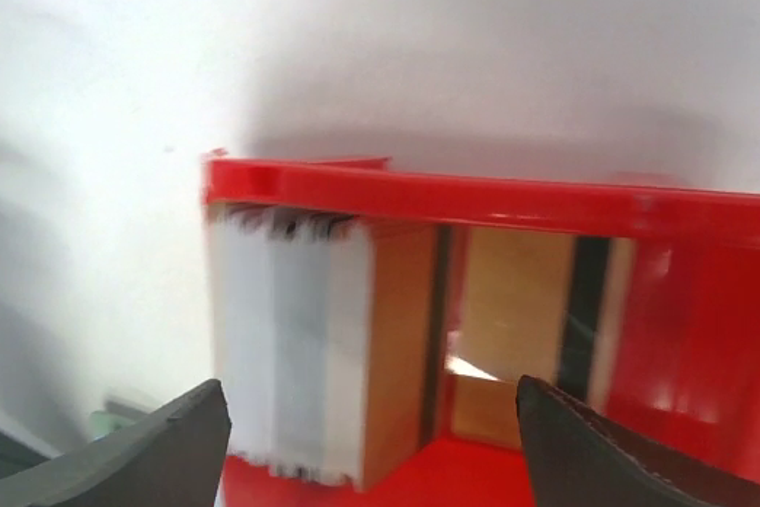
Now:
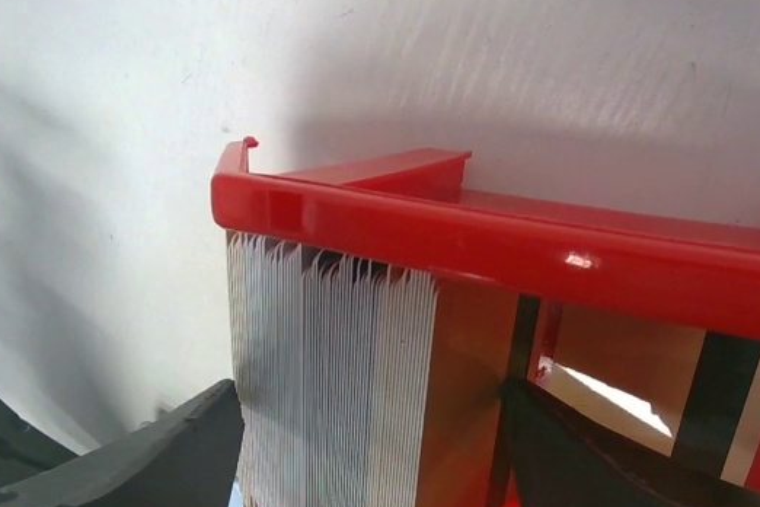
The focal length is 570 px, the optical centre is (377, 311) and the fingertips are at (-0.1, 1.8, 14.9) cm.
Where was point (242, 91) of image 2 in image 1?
[186, 118]
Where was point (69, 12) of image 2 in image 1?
[26, 60]
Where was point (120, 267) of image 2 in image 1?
[71, 275]
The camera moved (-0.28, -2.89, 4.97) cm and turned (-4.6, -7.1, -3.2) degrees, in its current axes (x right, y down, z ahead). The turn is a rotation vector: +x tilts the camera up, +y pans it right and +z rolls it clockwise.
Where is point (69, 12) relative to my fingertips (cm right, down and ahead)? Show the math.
In image 1: (26, 60)
Lens distortion: small
With the camera's turn undone = (26, 60) rotated by (4.6, 7.1, 3.2) degrees = (120, 5)
Shift in x = 120 - 69 = 51 px
Pixels from centre = 120 - 377 = -257 px
Depth = (focal length * move right - pixels from centre * move ahead) / shift = (570 * (-0.28) - (-257) * 4.97) / 51 = (-159.6 - (-1277.29)) / 51 = 1117.69 / 51 = 21.9 cm
Right of the camera = (x - centre x) * depth / focal length = (69 - 377) * 21.9 / 570 = -11.8 cm
Down from the camera = (y - centre y) * depth / focal length = (12 - 311) * 21.9 / 570 = -11.5 cm
From the fingertips = (right, down, depth) - fingertips = (-11.8, -11.5, 21.9) - (-0.1, 1.8, 14.9) = (-11.7, -13.3, 7.0) cm
Between the fingers? no
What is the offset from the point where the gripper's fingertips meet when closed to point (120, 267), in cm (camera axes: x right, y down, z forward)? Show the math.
In image 1: (71, 275)
Lens distortion: small
With the camera's turn undone = (71, 275) rotated by (4.6, 7.1, 3.2) degrees = (158, 218)
Shift in y = 218 - 267 = -49 px
Pixels from centre = 218 - 311 = -93 px
Depth = (focal length * move down - pixels from centre * move ahead) / shift = (570 * (-2.89) - (-93) * 4.97) / (-49) = (-1647.3 - (-462.21)) / (-49) = -1185.09 / (-49) = 24.2 cm
Right of the camera = (x - centre x) * depth / focal length = (120 - 377) * 24.2 / 570 = -10.9 cm
Down from the camera = (y - centre y) * depth / focal length = (267 - 311) * 24.2 / 570 = -1.9 cm
From the fingertips = (right, down, depth) - fingertips = (-10.9, -1.9, 24.2) - (-0.1, 1.8, 14.9) = (-10.8, -3.7, 9.3) cm
Between the fingers? no
